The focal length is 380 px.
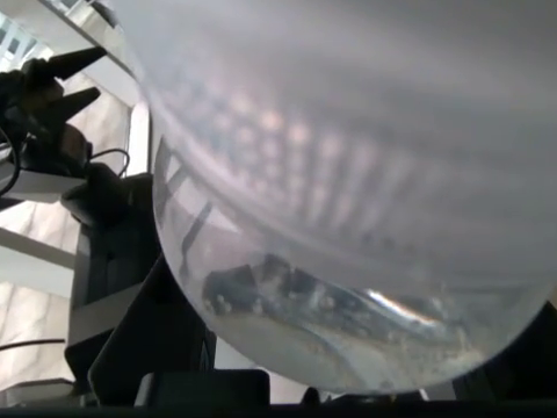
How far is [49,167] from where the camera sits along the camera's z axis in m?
0.479

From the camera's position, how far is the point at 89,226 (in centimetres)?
56.2

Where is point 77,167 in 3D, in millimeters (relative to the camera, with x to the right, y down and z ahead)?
(-263, -54, 498)

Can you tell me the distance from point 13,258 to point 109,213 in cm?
114.3

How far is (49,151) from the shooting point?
18.41 inches

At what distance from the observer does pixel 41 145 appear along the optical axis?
458 mm

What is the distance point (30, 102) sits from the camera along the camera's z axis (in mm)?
434

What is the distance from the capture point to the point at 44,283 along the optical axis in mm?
1527

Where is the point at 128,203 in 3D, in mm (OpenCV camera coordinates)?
(-223, -8, 566)

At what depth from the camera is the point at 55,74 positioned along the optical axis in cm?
47.4

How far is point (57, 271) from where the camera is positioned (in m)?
1.528

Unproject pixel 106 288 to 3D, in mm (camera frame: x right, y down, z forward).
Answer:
(-228, 105, 505)

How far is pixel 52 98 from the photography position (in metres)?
0.459
